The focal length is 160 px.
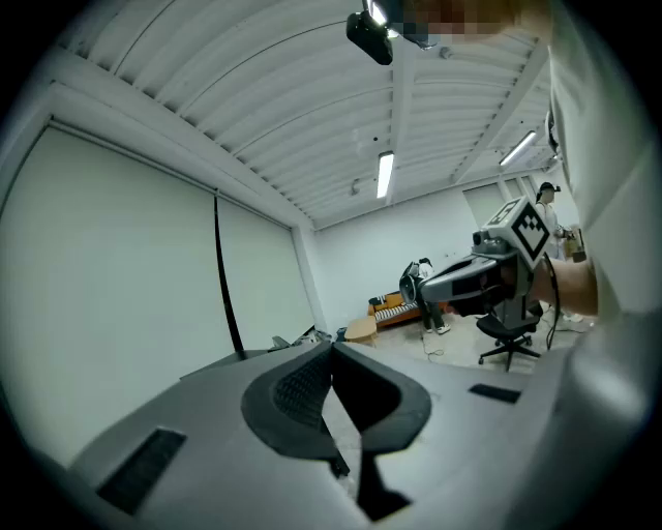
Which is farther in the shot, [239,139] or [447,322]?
[447,322]

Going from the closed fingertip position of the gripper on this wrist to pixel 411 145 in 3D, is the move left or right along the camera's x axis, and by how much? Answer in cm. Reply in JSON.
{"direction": "right", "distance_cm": 132.0}

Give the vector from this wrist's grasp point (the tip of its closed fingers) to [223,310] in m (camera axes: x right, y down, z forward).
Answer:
(-1.028, 0.372, 1.185)

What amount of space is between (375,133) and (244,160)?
175.9 centimetres

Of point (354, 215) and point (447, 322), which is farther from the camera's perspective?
point (354, 215)

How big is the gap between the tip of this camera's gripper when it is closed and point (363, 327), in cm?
272.9

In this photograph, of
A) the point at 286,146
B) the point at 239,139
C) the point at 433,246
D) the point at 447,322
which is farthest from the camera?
the point at 433,246

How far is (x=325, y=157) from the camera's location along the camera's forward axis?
2.002 meters

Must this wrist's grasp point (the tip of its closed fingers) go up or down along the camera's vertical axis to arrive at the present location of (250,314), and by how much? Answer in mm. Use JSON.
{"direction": "down", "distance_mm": 485}

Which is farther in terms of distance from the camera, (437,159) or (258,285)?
(437,159)

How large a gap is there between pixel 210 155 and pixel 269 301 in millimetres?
1832

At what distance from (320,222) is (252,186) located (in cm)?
241.6

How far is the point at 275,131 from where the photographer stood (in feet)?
4.468

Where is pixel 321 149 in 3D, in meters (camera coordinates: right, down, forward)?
(-0.130, -1.572, 1.829)

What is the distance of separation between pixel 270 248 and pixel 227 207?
917 millimetres

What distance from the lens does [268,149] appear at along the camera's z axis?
1566 millimetres

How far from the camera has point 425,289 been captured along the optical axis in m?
0.189

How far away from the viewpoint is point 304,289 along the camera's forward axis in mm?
3149

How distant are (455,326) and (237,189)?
3.907 m

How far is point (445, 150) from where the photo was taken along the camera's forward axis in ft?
7.296

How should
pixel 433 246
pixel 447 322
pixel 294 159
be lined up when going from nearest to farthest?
pixel 294 159 → pixel 447 322 → pixel 433 246

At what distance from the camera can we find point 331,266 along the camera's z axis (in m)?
4.124

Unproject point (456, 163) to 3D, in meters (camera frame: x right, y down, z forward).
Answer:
(2.941, -2.401, 2.668)

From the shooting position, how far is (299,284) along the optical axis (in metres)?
3.003

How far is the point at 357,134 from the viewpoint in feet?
5.498

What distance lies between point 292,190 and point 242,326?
2279 millimetres

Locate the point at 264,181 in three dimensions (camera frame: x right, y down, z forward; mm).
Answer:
(-1000, -1264, 2083)
